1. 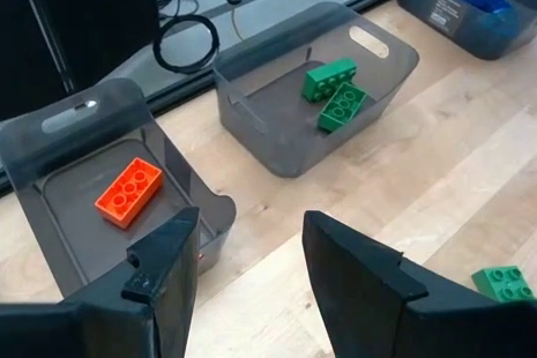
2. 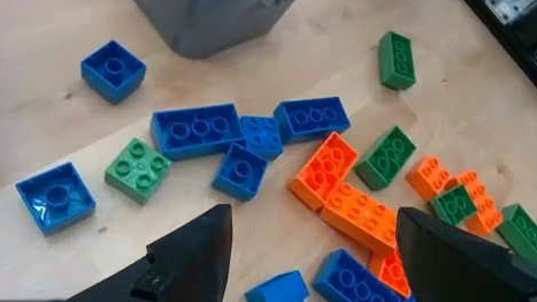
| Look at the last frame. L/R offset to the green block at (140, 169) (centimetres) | 10.4 to the left |
